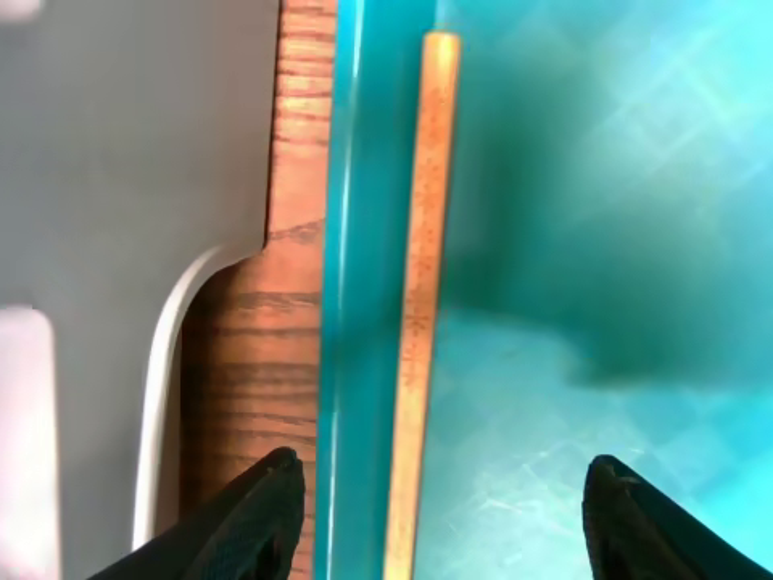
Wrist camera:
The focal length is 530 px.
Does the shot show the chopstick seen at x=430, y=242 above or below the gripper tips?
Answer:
above
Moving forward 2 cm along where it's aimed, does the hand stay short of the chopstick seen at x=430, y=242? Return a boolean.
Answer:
true
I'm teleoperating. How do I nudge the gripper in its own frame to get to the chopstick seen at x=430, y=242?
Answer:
0.2 cm left, 3.3 cm up and 3.2 cm forward
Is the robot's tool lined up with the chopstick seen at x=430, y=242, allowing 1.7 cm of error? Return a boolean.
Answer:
false
